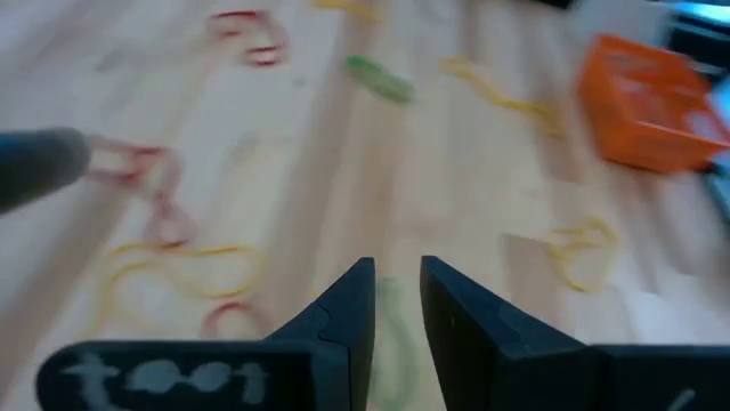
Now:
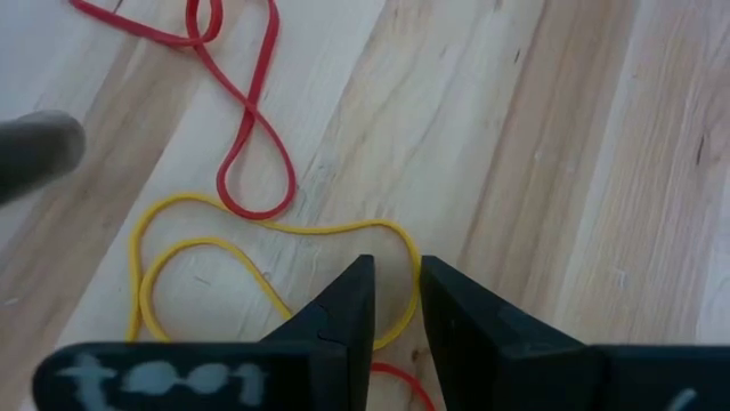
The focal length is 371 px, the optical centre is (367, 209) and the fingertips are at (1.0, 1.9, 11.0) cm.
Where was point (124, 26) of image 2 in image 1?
[90, 177]
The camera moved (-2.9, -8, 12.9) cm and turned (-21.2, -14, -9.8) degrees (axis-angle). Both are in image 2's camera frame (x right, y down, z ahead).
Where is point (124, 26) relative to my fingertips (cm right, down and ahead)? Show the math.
Same point in image 1: (90, 177)
Lens distortion: small
Corrected for the turn = (90, 177) rotated by (21.2, 14, 9.8) degrees = (208, 2)
Disparity in x = 208 − 124 = 84 px
Pixels from centre = 208 − 367 = -159 px
Depth = (focal length × move right − pixels from centre × move ahead) / disparity = (371 × (-2.9) − (-159) × 12.9) / 84 = (-1075.9 − (-2051.1)) / 84 = 975.2 / 84 = 11.6 cm
Right of the camera = (x − centre x) × depth / focal length = (124 − 367) × 11.6 / 371 = -7.6 cm
Down from the camera = (y − centre y) × depth / focal length = (26 − 209) × 11.6 / 371 = -5.7 cm
Offset = (right, down, depth) − fingertips = (-7.6, -5.7, 11.6) − (1.0, 1.9, 11.0) = (-8.6, -7.6, 0.6) cm
Between the fingers? no
